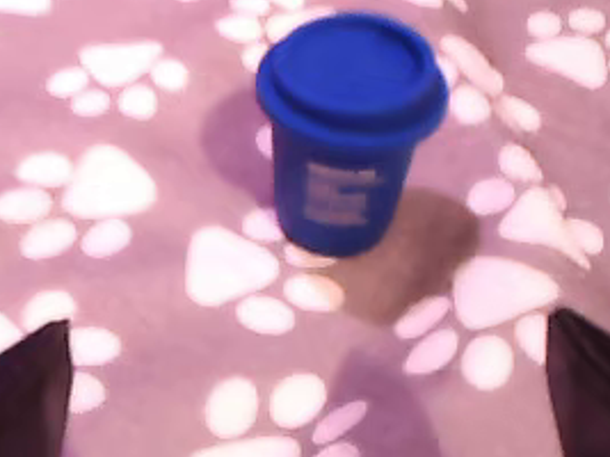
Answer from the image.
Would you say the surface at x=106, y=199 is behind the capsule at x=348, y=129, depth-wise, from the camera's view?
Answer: yes
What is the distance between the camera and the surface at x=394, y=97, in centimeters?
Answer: The camera is 18.3 centimeters from the surface at x=394, y=97.
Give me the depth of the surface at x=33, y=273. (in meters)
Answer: The surface at x=33, y=273 sits about 0.201 meters away.
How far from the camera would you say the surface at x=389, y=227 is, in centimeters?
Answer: It's roughly 21.7 centimeters from the lens.
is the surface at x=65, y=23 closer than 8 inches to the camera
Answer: no
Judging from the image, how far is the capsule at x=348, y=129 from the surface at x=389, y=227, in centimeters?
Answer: Estimated: 4.1 centimeters.
